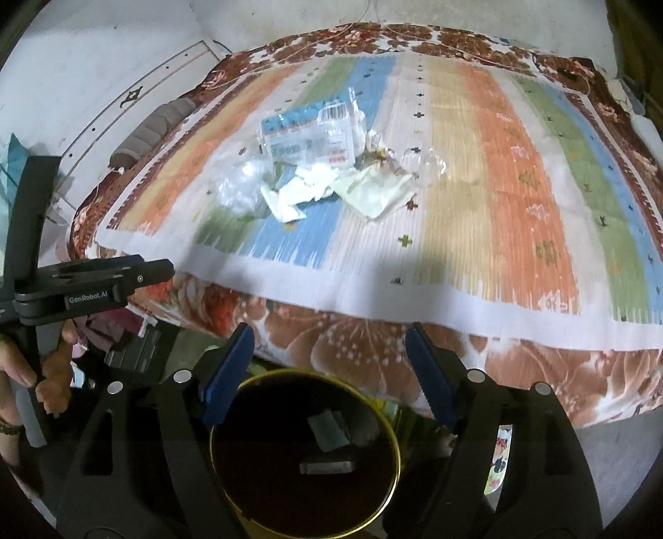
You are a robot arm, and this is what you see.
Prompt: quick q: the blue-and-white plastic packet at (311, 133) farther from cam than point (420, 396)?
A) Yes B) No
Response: A) Yes

